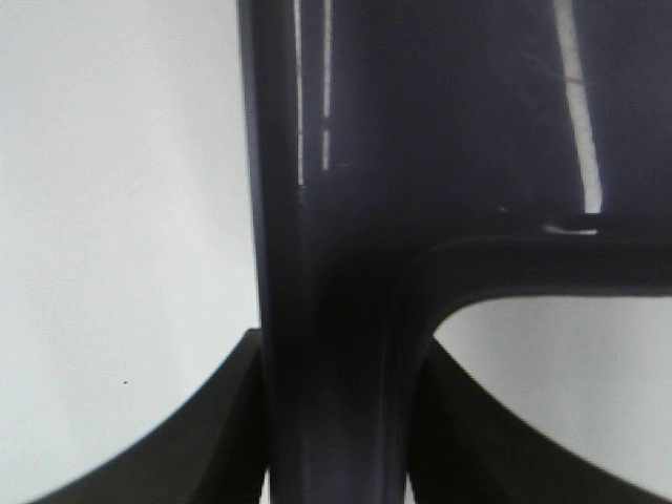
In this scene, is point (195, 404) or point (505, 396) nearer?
point (195, 404)

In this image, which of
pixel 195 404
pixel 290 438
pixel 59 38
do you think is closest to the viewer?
pixel 195 404

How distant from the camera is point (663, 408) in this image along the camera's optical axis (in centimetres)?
19.1

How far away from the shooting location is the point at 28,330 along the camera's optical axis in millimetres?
221

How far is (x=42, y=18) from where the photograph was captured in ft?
0.573

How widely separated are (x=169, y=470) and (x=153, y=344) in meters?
0.159

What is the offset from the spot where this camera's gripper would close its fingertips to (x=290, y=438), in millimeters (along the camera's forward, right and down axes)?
(4, -10, 19)

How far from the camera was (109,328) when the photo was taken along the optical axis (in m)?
0.215

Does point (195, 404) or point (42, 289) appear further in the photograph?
point (42, 289)

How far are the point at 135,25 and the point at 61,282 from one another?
0.353 ft

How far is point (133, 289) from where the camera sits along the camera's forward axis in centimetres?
20.8

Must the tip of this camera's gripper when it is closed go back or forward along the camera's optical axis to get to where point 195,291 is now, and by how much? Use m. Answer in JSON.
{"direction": "forward", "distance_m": 0.083}

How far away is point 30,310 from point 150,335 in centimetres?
5.3

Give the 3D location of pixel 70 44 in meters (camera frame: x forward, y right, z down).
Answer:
(0.177, -0.089, -0.062)

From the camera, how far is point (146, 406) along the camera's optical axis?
224mm

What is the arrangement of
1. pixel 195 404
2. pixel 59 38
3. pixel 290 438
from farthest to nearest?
pixel 59 38 > pixel 290 438 > pixel 195 404

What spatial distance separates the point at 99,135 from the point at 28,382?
0.396 feet

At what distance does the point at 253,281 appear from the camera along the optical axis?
195mm

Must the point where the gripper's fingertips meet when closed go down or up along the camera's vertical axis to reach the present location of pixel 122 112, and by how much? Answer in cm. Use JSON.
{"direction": "up", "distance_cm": 7.2}

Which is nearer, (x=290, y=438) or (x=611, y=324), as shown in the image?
(x=290, y=438)

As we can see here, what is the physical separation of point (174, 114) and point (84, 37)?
0.038m

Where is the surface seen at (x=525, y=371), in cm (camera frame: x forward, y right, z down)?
(19.5, 7.1, 5.3)

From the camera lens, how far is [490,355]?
194 mm

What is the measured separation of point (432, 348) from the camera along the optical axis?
0.346 ft

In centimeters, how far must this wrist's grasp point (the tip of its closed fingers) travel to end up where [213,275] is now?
9.3

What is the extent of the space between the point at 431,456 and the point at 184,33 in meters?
0.144

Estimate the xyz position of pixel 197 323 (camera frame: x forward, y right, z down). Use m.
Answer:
(0.208, -0.055, 0.038)
